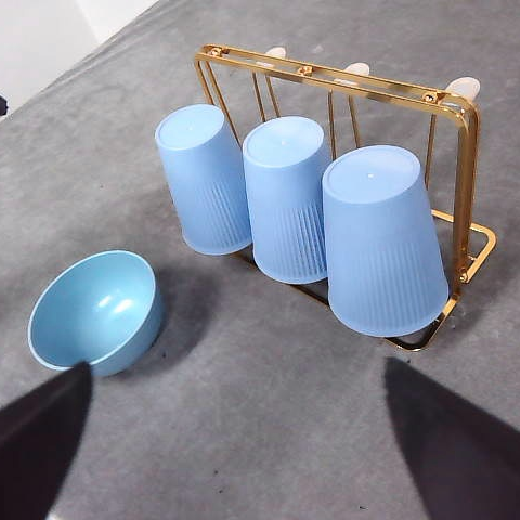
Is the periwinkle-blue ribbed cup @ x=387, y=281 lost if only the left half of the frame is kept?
Yes.
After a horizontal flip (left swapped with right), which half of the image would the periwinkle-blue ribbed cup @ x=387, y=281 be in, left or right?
Left.
